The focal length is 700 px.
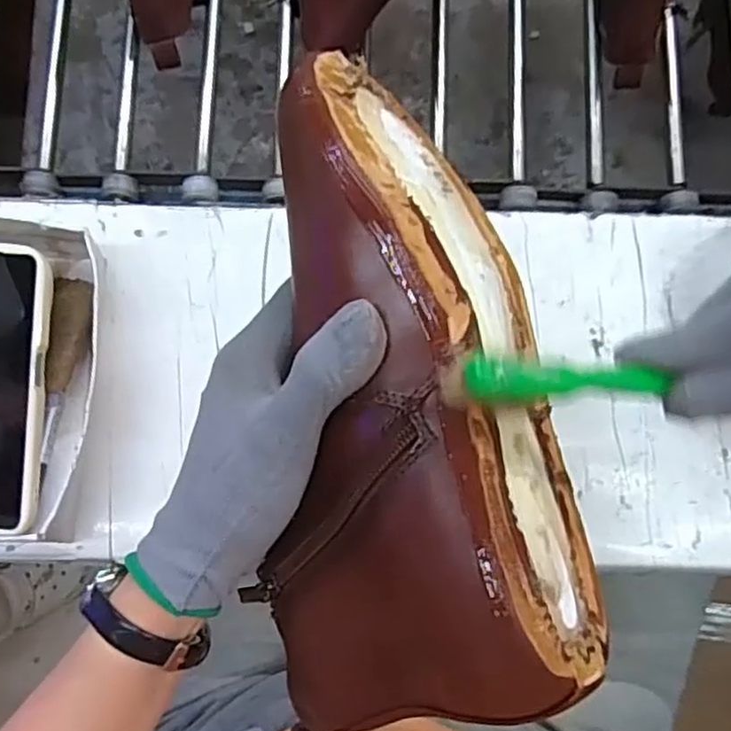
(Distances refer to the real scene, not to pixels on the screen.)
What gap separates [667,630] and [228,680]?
0.337 meters

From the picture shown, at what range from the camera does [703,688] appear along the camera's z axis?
995mm

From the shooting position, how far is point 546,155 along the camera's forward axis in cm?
73.8

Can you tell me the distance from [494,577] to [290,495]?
0.082 m

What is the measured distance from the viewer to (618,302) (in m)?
0.488

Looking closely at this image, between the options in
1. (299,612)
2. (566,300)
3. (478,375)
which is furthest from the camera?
(566,300)

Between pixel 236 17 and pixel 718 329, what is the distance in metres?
0.650

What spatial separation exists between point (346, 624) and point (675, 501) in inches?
11.05

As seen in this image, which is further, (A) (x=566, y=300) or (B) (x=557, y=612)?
(A) (x=566, y=300)

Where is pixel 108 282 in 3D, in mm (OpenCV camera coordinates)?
(-172, -53, 447)

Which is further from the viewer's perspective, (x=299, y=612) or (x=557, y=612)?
(x=299, y=612)

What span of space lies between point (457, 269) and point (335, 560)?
118 millimetres

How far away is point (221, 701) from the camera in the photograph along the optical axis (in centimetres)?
46.0

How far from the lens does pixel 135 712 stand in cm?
26.0

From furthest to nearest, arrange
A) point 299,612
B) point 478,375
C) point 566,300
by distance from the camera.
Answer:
point 566,300 > point 299,612 > point 478,375

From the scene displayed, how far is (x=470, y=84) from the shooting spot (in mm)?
751

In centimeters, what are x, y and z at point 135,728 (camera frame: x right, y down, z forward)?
(-9.5, 14.9, 26.3)

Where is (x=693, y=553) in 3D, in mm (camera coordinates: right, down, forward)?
(199, 120, 454)

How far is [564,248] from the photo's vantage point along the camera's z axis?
49.1cm

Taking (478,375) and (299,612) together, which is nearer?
(478,375)

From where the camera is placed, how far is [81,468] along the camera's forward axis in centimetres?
41.0

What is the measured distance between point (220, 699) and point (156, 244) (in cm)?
31.6

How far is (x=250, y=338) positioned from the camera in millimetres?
278
